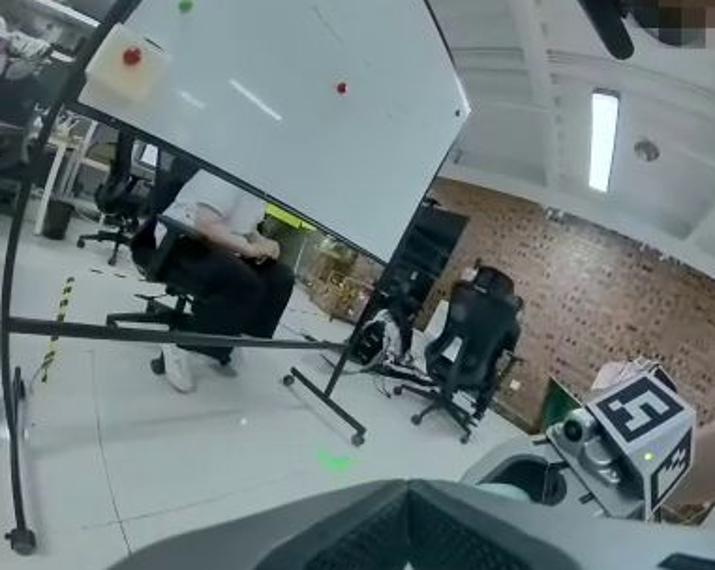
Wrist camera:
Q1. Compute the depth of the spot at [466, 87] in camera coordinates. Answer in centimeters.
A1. 298.4 centimeters.

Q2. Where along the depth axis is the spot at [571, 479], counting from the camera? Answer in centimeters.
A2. 14.9 centimeters.

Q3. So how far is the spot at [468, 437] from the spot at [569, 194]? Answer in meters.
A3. 3.506 meters.

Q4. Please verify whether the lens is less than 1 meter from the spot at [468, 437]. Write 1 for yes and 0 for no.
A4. 0

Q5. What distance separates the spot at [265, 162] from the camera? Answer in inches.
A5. 31.7 inches.

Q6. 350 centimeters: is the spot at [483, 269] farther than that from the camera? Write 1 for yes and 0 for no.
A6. 0

